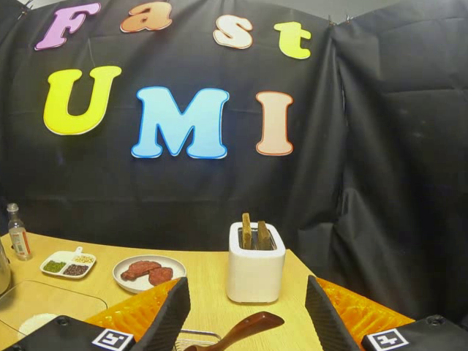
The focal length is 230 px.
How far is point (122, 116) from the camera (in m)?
0.746
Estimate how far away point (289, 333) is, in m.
0.357
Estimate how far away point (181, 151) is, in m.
0.826
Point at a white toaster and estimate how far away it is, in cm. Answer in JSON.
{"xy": [254, 272], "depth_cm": 45.0}
